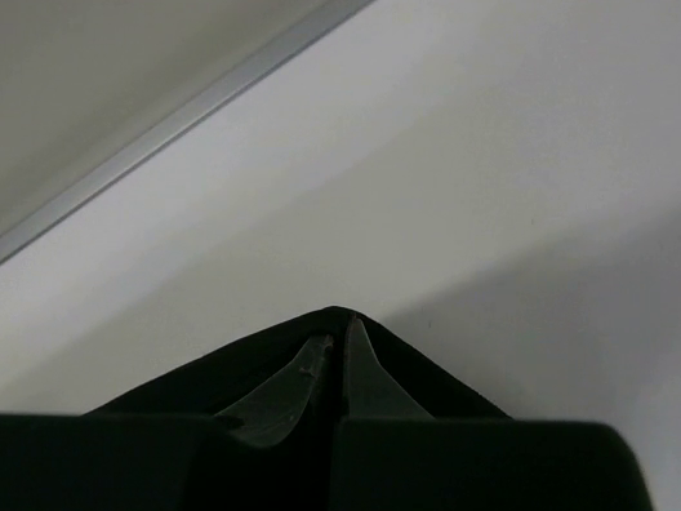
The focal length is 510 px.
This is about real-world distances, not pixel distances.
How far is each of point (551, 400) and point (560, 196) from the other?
5.00 inches

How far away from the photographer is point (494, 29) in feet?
1.17

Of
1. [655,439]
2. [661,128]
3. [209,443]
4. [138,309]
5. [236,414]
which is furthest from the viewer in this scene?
[138,309]

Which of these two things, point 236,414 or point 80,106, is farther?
point 80,106

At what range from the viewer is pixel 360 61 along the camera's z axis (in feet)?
1.27

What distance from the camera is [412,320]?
33.2 cm

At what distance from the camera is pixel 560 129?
32.6cm

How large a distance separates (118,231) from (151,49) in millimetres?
148

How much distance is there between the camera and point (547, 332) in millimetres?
303

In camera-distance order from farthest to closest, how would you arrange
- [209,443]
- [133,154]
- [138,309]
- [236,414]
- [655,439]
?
[133,154], [138,309], [655,439], [236,414], [209,443]

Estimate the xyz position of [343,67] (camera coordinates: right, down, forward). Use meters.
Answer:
(0.003, -0.143, 0.390)

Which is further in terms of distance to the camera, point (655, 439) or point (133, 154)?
point (133, 154)

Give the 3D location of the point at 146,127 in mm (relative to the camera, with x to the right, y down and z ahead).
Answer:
(-168, -111, 448)

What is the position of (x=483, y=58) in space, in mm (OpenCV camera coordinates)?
(100, -138, 354)

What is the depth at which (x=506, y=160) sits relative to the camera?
0.33 metres

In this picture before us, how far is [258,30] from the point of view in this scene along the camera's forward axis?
0.42 m

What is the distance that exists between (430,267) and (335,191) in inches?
3.55

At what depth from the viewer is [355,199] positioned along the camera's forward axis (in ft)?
1.19

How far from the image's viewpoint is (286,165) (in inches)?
15.31

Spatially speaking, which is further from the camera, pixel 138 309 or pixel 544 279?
pixel 138 309

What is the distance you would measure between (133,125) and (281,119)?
0.472 ft

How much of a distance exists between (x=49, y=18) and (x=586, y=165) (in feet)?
1.17

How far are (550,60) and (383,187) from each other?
141 millimetres
